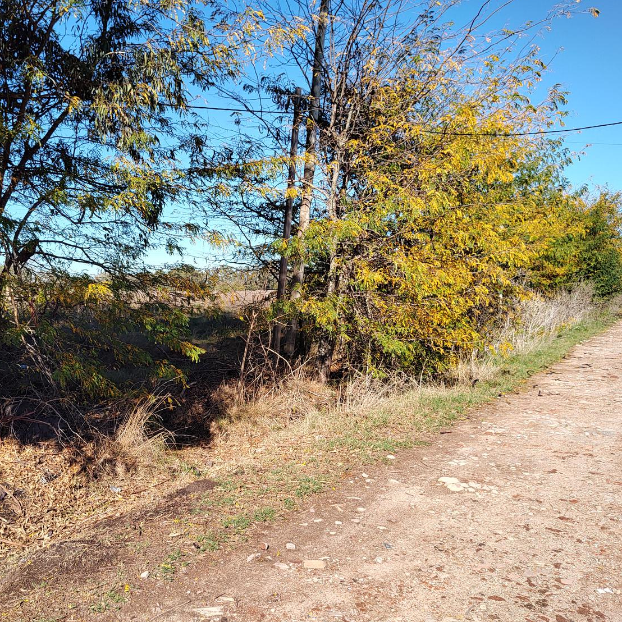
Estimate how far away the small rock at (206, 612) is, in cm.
330.1
